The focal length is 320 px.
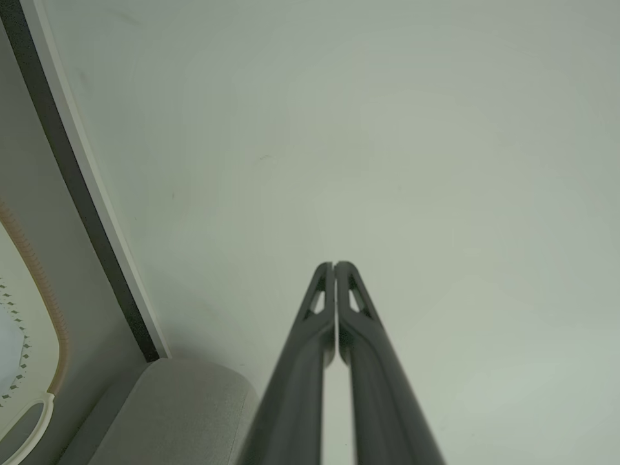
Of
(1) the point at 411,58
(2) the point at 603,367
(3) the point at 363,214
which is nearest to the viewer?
(1) the point at 411,58

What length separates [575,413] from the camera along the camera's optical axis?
84.5 cm

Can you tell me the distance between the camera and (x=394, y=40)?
0.463 metres

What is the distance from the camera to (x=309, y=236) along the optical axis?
0.638m

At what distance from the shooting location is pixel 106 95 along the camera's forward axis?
21.16 inches

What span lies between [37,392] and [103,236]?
0.343 meters

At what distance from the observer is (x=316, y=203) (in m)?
0.601

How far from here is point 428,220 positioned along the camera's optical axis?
0.596m

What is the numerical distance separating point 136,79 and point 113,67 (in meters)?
0.037

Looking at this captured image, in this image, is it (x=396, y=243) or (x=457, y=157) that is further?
(x=396, y=243)

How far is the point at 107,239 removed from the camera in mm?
671

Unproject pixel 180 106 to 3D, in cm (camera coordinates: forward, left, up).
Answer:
(53.7, 21.1, 20.7)

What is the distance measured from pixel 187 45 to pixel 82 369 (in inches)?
25.64

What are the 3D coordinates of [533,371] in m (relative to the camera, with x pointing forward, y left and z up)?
(0.773, -0.593, -0.370)

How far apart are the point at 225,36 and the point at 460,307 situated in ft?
2.269

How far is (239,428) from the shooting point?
58.8 centimetres

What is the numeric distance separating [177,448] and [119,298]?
37.9cm

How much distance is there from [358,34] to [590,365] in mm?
955

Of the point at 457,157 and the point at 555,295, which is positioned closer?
the point at 457,157

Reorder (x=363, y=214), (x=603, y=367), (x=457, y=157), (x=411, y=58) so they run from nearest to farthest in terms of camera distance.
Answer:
1. (x=411, y=58)
2. (x=457, y=157)
3. (x=363, y=214)
4. (x=603, y=367)

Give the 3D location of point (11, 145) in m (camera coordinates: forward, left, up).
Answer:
(0.513, 0.473, 0.138)

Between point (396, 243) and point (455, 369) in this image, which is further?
point (455, 369)

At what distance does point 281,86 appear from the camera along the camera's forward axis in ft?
1.670
